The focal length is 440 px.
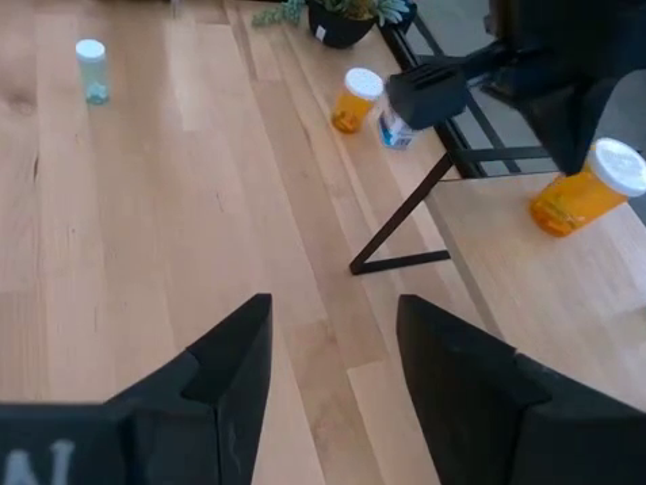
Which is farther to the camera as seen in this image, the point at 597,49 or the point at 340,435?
the point at 340,435

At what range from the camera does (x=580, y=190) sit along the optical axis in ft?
1.028

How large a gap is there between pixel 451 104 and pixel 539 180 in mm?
176

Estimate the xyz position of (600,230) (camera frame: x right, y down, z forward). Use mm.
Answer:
(223, -9, 366)

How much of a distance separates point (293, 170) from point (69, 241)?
0.239 m

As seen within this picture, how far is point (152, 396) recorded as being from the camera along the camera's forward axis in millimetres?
58

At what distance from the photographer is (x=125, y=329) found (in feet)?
1.142

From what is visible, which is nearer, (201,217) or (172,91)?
(201,217)

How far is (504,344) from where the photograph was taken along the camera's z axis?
78mm

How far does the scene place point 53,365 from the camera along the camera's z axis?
31.8 centimetres

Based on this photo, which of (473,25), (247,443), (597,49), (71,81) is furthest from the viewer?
(473,25)

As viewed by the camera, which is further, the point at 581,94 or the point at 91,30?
the point at 91,30

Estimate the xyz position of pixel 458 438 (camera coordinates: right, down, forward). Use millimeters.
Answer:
(23, 33, 76)

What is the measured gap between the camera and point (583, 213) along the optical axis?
32.2cm

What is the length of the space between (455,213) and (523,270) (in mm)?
61

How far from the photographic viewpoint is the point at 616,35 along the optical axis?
19.0cm

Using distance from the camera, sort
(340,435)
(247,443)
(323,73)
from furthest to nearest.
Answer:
1. (323,73)
2. (340,435)
3. (247,443)

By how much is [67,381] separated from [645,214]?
257.7cm

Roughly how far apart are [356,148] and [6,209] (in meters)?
0.376

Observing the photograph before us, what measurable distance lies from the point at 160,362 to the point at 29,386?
0.308 feet

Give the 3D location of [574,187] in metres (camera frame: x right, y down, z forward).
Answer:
(0.176, -0.038, 0.316)

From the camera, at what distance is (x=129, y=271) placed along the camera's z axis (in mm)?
373

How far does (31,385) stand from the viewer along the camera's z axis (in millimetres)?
306
